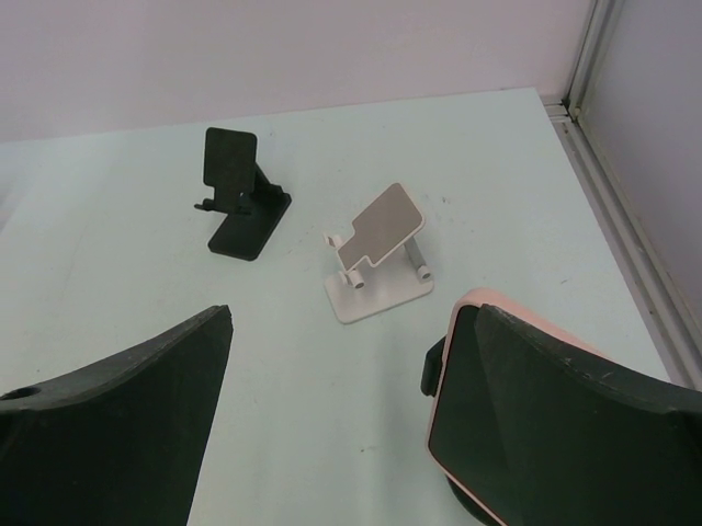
Question: How far laterally do the gripper fingers have to travel to be aligned with the phone stand at (384, 274) in centimetres? Round it. Return JSON. Use signs: + is right.
Answer: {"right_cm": 3}

Question: Along the line the hand is pointing, how far ahead of the fingertips does the phone stand at (384, 274) lie in centimetres? Round it. Return JSON.
Answer: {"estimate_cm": 22}

